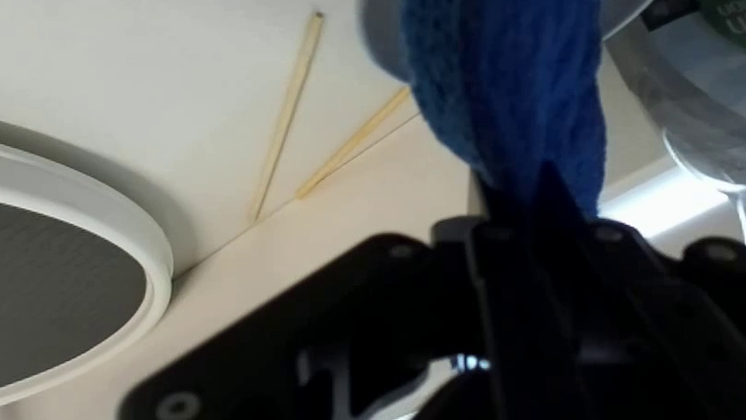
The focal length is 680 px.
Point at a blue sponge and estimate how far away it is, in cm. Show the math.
Position in the image: (522, 12)
Edge pixels: (402, 37), (600, 59)
Size in the image = √((600 - 402)² + (59 - 37)²) = 199 px
Actual size ≈ 4.4 cm
Depth = focal length × actual size / size in the image = 680 × 4.4 / 199 = 15.0 cm
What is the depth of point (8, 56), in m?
0.30
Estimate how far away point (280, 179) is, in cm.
45.9
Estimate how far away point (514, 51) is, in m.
0.14
